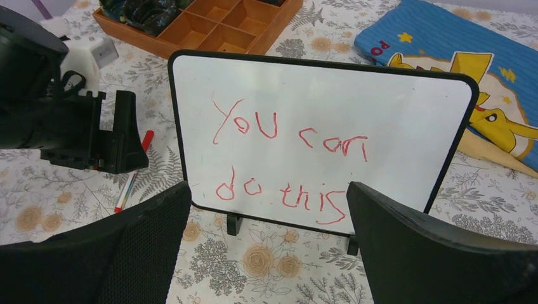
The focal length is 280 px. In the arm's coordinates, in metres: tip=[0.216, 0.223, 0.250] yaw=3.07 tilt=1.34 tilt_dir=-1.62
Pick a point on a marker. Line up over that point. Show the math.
Marker: pixel (148, 137)
Spot straight below the gripper: (285, 251)
Gap right in the image: about -0.227 m
Gap up in the image: about 0.181 m
Image right, in the arm's axes = (cos(yaw), sin(yaw)) = (cos(3.07), sin(3.07)) = (-0.997, 0.072)
Image up, in the arm's axes = (-sin(yaw), cos(yaw)) = (-0.072, -0.997)
Move = gap right * image right + gap up * image up = -0.227 * (-0.997, 0.072) + 0.181 * (-0.072, -0.997) = (0.213, -0.197) m
Target = tip + move = (0.216, 0.223) + (0.213, -0.197) = (0.429, 0.026) m
Distance to move = sqrt(0.213^2 + (-0.197)^2) = 0.290 m
Lined up before the move (within 0.02 m)? 0.290 >= 0.02, so no
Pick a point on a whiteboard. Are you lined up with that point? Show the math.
Whiteboard: pixel (295, 126)
Spot straight below the gripper: (285, 251)
Gap right in the image: about 0.017 m
Gap up in the image: about 0.107 m
Image right, in the arm's axes = (cos(yaw), sin(yaw)) = (cos(3.07), sin(3.07)) = (-0.997, 0.072)
Image up, in the arm's axes = (-sin(yaw), cos(yaw)) = (-0.072, -0.997)
Move = gap right * image right + gap up * image up = 0.017 * (-0.997, 0.072) + 0.107 * (-0.072, -0.997) = (-0.025, -0.105) m
Target = tip + move = (0.216, 0.223) + (-0.025, -0.105) = (0.191, 0.118) m
Distance to move = sqrt((-0.025)^2 + (-0.105)^2) = 0.108 m
Lined up (within 0.02 m)? 0.108 >= 0.02, so no
